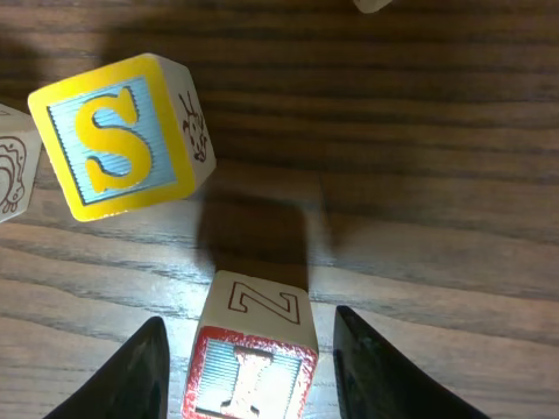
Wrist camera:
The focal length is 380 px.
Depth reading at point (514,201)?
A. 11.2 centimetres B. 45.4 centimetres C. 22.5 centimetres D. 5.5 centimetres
A. 11.2 centimetres
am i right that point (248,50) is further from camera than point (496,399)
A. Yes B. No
B. No
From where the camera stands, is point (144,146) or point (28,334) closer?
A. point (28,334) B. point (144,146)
B. point (144,146)
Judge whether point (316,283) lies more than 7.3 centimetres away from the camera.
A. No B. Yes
B. Yes
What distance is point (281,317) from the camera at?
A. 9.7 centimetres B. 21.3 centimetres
A. 9.7 centimetres
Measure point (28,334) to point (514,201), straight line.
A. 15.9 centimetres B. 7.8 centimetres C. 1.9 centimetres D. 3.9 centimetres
A. 15.9 centimetres
